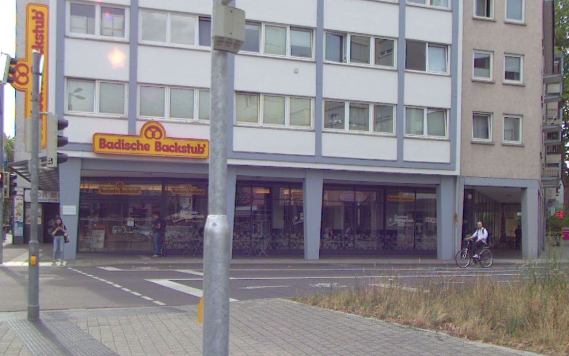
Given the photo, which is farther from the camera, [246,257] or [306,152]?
[306,152]

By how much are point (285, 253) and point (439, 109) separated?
1009 centimetres

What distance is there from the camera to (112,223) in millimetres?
27909

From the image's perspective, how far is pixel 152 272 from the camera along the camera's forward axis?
1339 cm

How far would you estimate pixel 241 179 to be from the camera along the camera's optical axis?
2993cm

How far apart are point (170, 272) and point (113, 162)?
34.1ft

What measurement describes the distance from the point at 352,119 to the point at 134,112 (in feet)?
30.8

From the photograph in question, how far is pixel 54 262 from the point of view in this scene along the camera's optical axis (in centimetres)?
1563

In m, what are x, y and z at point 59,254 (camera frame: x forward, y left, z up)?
(18.31, 8.04, -2.58)

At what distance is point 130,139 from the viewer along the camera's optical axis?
2014cm

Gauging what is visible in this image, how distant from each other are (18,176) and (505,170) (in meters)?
27.2

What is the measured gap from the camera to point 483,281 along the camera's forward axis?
8943mm

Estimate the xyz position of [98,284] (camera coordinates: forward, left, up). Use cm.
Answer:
(1114, 401, -221)

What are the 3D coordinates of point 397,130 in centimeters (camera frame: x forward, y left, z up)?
(2442, -490, 197)

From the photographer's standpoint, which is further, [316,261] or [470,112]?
[470,112]

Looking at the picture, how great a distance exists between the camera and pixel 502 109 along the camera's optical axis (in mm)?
27569

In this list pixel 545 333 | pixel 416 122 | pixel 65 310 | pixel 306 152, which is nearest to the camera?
pixel 545 333

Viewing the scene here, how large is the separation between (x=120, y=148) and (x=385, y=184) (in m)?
13.9

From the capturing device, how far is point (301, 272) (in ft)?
46.1

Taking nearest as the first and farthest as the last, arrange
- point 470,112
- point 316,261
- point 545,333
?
point 545,333, point 316,261, point 470,112

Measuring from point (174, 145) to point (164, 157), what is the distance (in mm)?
814

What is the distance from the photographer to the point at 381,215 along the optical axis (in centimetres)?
2765
